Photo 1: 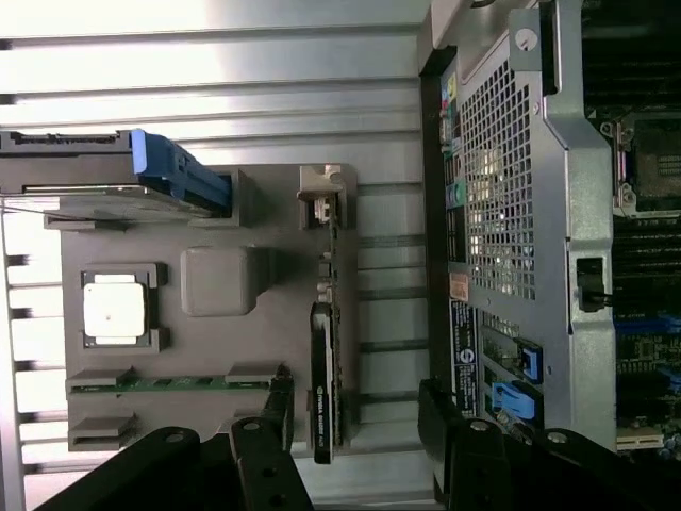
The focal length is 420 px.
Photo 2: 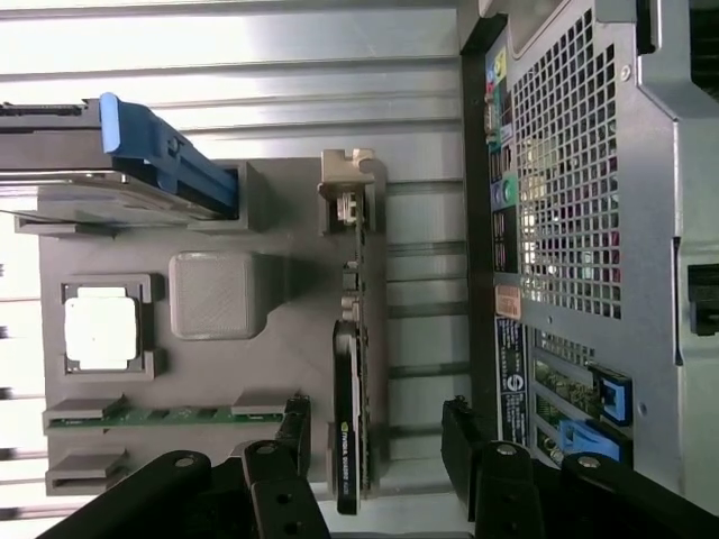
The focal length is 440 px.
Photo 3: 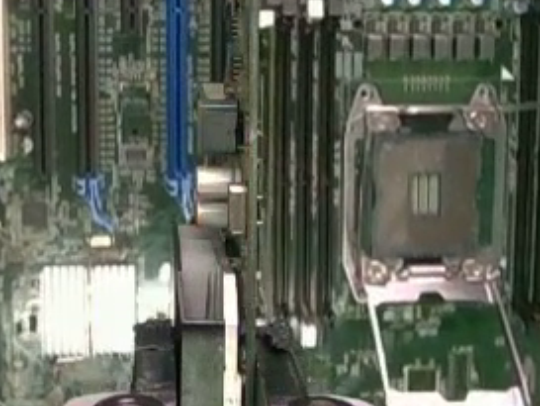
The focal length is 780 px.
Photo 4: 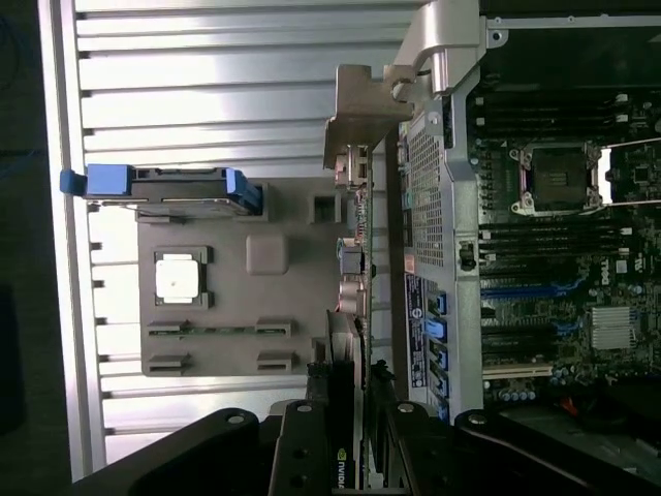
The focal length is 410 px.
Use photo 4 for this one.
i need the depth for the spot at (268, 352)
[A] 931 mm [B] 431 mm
[B] 431 mm
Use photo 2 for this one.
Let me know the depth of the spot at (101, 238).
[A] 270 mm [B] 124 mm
[A] 270 mm
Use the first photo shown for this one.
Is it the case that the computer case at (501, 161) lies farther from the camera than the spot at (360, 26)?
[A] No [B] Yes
[A] No
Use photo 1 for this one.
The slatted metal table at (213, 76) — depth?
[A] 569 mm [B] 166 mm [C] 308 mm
[C] 308 mm
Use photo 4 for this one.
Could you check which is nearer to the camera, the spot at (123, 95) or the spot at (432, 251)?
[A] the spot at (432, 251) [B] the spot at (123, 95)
[A] the spot at (432, 251)
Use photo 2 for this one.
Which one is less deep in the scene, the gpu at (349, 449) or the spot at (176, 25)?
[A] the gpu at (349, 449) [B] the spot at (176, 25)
[A] the gpu at (349, 449)
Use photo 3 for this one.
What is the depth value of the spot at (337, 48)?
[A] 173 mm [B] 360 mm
[B] 360 mm
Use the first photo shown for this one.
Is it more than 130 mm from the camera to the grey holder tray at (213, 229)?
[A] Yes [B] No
[A] Yes
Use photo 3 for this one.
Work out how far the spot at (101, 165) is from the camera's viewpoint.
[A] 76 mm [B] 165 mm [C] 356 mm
[C] 356 mm
